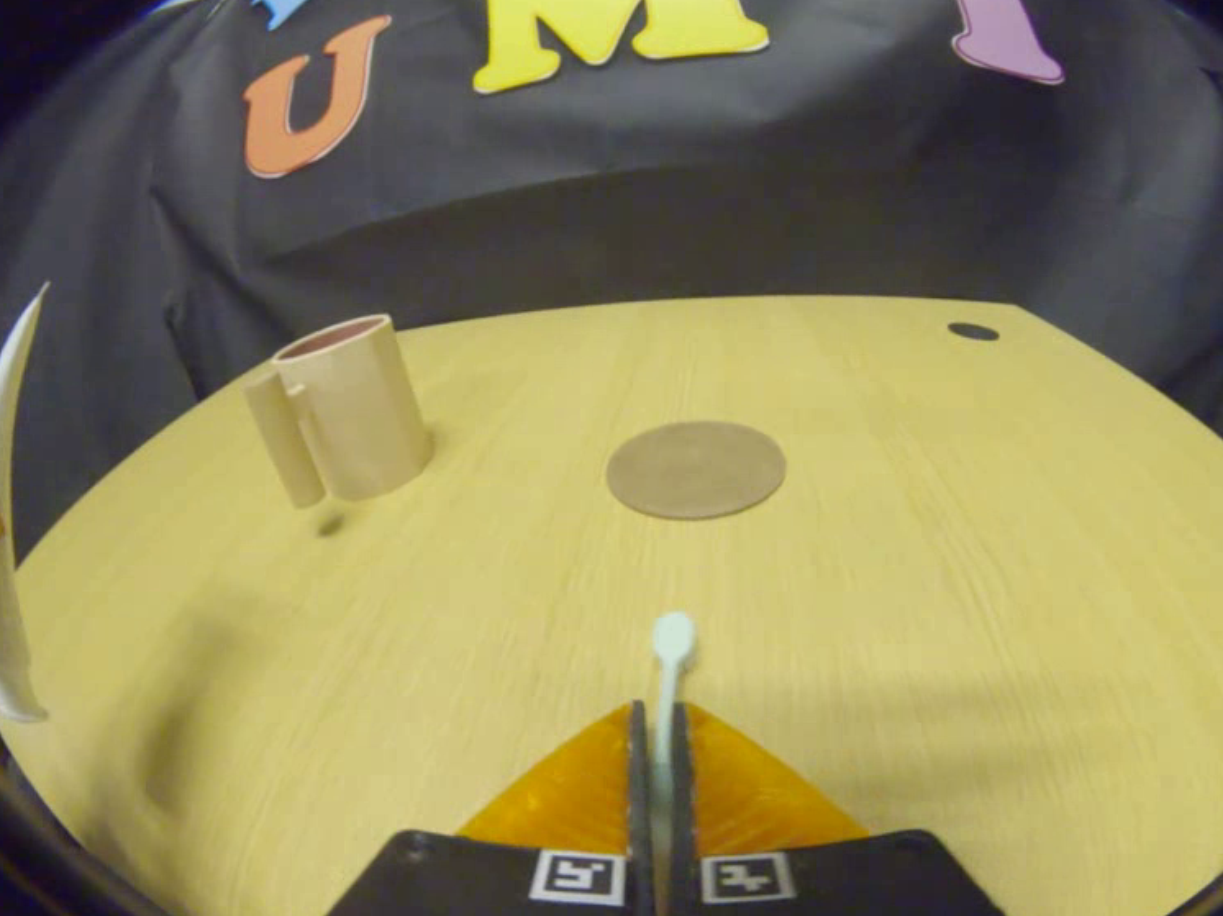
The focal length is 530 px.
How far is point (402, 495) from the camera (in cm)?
27.0
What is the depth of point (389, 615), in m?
0.189
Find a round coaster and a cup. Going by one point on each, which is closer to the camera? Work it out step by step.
Round coaster: pixel (699, 467), depth ~ 26.9 cm
Cup: pixel (335, 402), depth ~ 22.9 cm
Comparison: 22.9 < 26.9
Closer: cup
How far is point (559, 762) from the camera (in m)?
0.110
